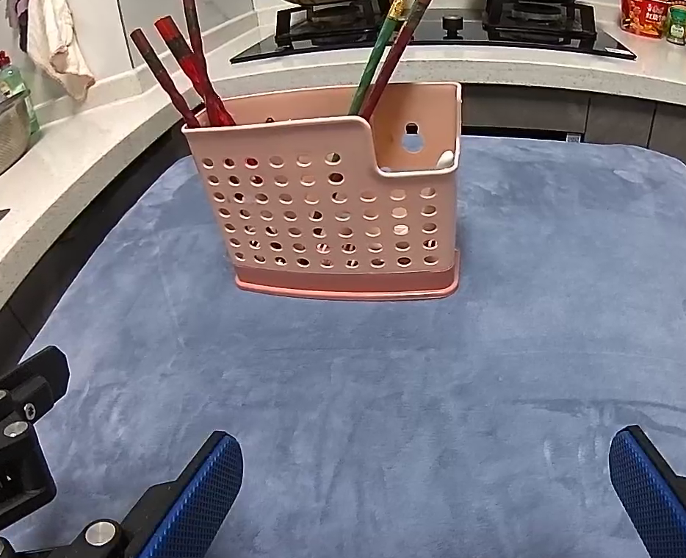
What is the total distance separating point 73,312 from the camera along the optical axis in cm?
41.1

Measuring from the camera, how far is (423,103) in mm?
297

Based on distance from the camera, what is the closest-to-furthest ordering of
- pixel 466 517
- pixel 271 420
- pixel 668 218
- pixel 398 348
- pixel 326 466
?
pixel 466 517
pixel 326 466
pixel 271 420
pixel 398 348
pixel 668 218

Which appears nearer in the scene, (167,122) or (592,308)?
(592,308)

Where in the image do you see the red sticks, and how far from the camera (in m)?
(186,63), 0.302 m

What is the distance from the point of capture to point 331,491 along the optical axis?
0.795 feet

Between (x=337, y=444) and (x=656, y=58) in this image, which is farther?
(x=656, y=58)

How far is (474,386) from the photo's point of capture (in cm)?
27.6

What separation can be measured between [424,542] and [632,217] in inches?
13.91

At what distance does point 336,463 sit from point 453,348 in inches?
4.42

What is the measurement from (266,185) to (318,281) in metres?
0.09

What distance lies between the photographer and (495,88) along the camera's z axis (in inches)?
25.77

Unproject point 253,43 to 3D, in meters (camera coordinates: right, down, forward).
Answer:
(-0.236, -0.561, 0.977)

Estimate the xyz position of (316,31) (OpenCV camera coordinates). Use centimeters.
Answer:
(-7.7, -52.2, 86.7)

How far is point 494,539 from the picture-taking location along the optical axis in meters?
0.20

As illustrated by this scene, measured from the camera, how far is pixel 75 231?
528 mm

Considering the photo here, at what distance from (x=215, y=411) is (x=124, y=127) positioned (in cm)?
53.9

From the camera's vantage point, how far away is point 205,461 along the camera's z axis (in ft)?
0.30
